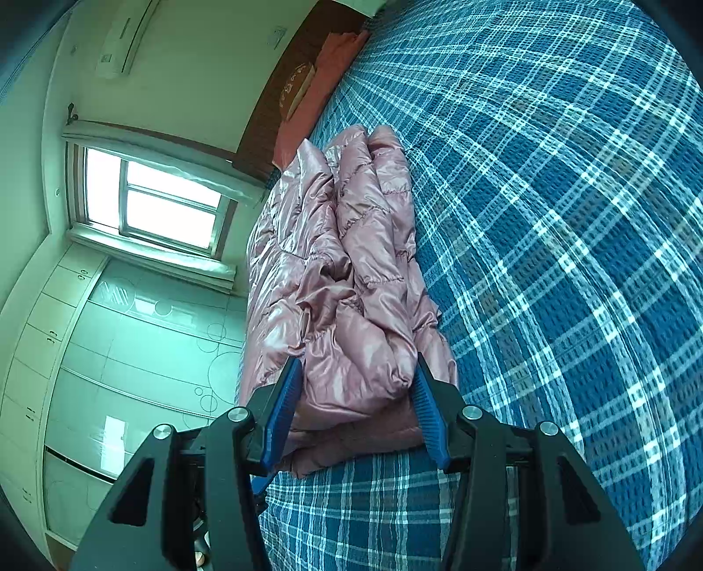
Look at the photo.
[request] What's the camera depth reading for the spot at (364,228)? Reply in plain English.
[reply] From where the picture was taken, the spot at (364,228) is about 6 inches away.
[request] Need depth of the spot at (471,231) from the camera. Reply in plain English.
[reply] The spot at (471,231) lies at roughly 5 inches from the camera.
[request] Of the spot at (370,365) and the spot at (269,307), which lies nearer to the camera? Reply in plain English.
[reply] Comparing the spot at (370,365) and the spot at (269,307), the smaller distance from the camera belongs to the spot at (370,365).
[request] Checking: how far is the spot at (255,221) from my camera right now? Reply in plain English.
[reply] Relative to the camera, the spot at (255,221) sits at a depth of 84 inches.
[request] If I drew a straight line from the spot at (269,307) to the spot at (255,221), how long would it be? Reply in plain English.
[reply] Between the spot at (269,307) and the spot at (255,221), the distance is 87 inches.
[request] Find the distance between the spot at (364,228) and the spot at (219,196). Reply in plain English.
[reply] A straight line from the spot at (364,228) to the spot at (219,196) would be 95 inches long.
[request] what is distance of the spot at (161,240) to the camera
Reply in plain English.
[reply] The spot at (161,240) has a depth from the camera of 87 inches.
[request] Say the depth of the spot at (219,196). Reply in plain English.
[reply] From the lens, the spot at (219,196) is about 81 inches away.
